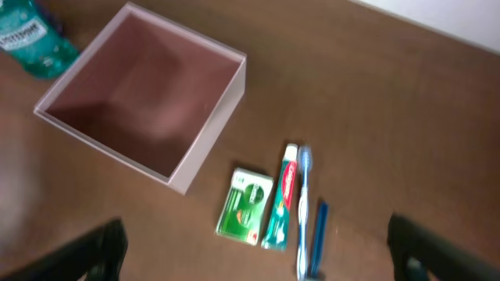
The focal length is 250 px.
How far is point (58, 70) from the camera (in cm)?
41.5
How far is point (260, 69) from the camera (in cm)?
44.2
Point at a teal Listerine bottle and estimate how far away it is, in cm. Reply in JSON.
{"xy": [45, 54], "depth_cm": 38.3}
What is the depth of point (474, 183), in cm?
39.0
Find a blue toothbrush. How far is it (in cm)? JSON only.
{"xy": [305, 151], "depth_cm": 37.5}
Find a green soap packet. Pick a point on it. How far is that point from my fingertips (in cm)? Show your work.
Where the fingertips would meet: at (247, 232), depth ~ 9.5 cm
Green soap packet: at (240, 219), depth ~ 33.2 cm
Ahead = object depth - fingertip depth = 33.2 - 9.5 = 23.7 cm
Right of the fingertips ~ -1.0 cm
Down from the fingertips ~ 7.0 cm
Total distance = sqrt(ahead**2 + right**2 + down**2) = sqrt(23.7**2 + (-1.0)**2 + 7.0**2) = 24.7 cm
